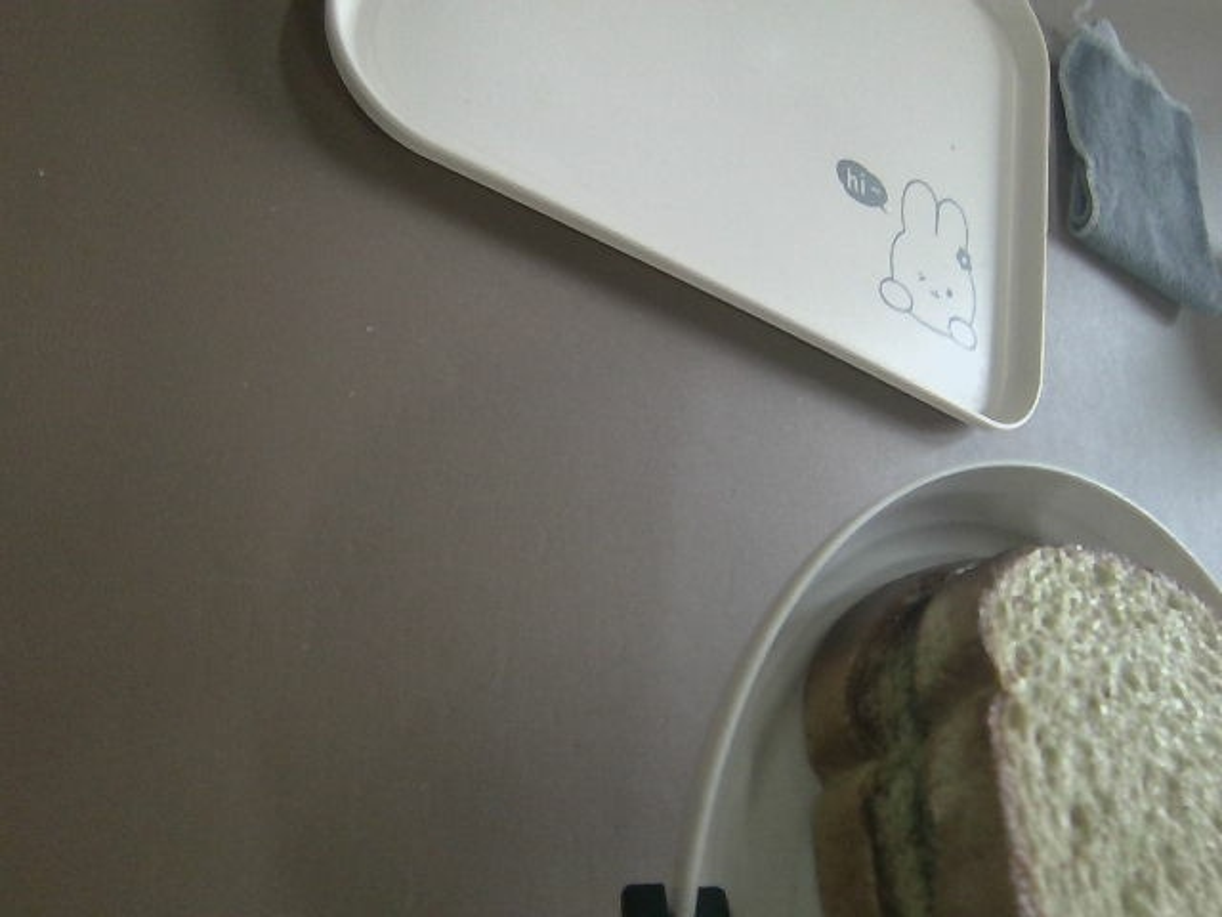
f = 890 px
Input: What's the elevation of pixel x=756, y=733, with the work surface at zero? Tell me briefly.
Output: Measured up from the work surface, pixel x=756, y=733 is at 3.0 inches.
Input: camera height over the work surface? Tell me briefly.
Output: The lens's height over the work surface is 8.7 inches.
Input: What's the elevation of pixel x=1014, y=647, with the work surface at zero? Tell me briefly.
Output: Measured up from the work surface, pixel x=1014, y=647 is at 4.8 inches.
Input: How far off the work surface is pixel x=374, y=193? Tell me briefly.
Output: Measured up from the work surface, pixel x=374, y=193 is at 0.0 inches.
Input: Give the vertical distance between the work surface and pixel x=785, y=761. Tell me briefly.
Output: Relative to the work surface, the height of pixel x=785, y=761 is 3.1 inches.
